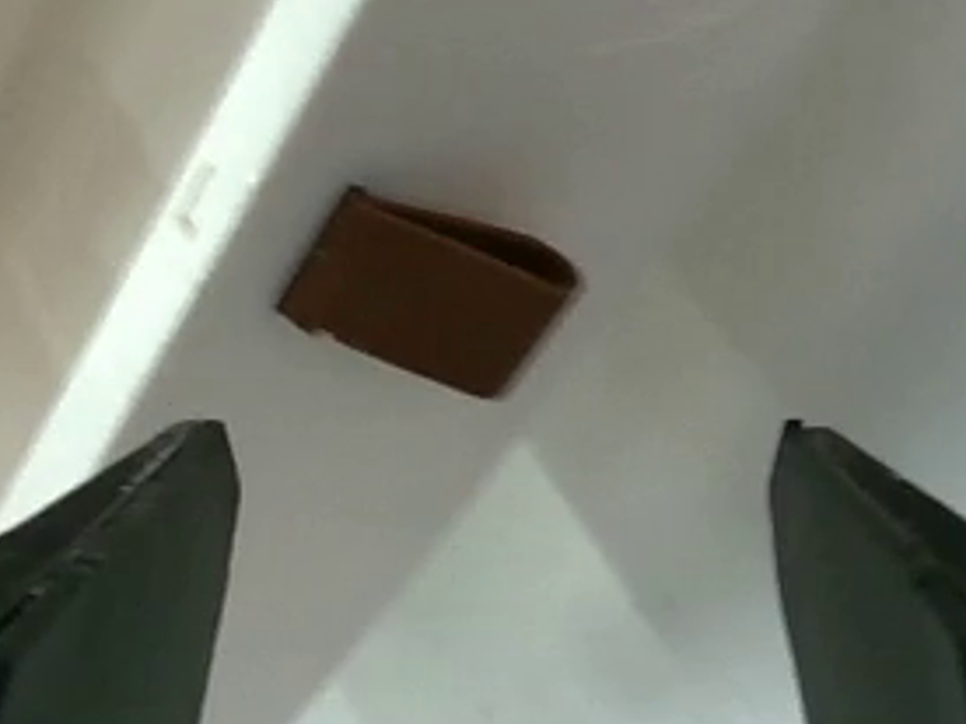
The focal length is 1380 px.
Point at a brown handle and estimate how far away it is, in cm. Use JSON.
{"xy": [449, 299], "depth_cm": 17.3}
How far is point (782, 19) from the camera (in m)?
0.18
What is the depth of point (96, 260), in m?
0.31
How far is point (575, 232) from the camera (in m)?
0.18
